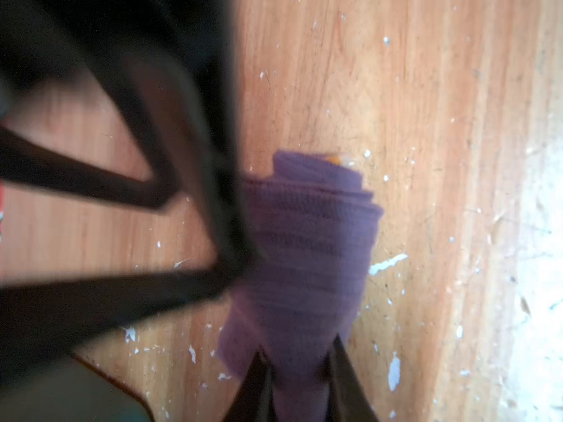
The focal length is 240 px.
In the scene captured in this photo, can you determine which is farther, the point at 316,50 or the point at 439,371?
the point at 316,50

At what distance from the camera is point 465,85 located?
0.095m

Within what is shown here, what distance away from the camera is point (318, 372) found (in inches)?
2.91

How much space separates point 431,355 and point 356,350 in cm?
3.3

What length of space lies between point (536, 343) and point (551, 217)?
1.78 inches

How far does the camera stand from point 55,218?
0.954 feet

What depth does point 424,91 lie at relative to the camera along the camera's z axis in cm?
10.3

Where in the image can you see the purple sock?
(303, 263)

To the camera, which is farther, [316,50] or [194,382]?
[194,382]

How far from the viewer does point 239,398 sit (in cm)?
6.3

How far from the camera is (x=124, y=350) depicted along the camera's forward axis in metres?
0.222

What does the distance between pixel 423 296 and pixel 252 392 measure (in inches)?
3.23

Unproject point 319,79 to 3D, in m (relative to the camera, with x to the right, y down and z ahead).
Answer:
(0.022, -0.068, 0.128)

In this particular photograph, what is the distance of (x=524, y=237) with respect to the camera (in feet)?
0.284

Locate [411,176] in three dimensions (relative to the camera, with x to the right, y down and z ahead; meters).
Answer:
(0.060, -0.015, 0.106)

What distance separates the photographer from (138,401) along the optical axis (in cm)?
20.7

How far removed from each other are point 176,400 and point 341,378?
0.177m

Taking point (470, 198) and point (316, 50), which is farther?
point (316, 50)
